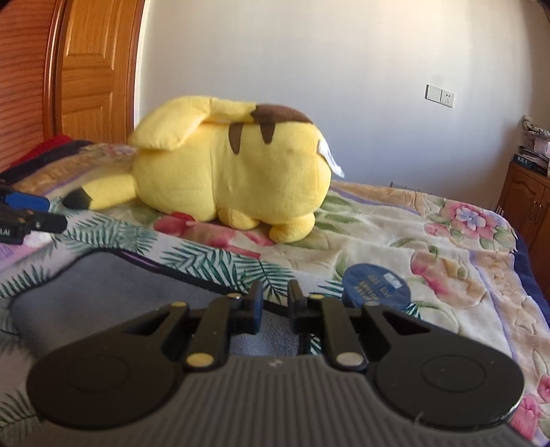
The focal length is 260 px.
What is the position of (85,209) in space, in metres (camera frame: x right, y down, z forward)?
(-0.362, -0.030, 0.381)

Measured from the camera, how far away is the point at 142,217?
418 millimetres

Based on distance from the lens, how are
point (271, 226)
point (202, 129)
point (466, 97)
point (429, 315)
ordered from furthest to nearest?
point (466, 97)
point (271, 226)
point (202, 129)
point (429, 315)

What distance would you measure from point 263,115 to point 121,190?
0.961ft

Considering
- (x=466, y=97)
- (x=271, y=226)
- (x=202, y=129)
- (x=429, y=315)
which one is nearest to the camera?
(x=429, y=315)

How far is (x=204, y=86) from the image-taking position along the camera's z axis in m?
1.346

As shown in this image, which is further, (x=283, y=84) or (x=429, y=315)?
(x=283, y=84)

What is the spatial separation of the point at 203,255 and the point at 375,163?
122.9 cm

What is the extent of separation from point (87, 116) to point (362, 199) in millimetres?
1560

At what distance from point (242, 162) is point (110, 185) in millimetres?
258

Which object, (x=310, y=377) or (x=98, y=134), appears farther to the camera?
(x=98, y=134)

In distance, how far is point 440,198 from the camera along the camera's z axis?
2.017ft

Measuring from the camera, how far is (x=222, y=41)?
118.5 centimetres

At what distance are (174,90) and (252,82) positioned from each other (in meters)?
0.556

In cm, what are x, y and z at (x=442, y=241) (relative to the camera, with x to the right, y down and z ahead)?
(36.2, 3.5, 47.0)

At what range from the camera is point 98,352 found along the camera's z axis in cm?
5.0

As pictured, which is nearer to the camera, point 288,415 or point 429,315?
point 288,415

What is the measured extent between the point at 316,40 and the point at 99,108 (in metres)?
1.347

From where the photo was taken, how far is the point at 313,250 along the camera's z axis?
41.6 cm

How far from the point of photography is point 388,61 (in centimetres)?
102.7

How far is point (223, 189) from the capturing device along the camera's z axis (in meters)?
0.417

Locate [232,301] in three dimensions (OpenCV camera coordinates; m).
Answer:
(-0.016, 0.028, 0.090)

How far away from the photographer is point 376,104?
1.159 metres
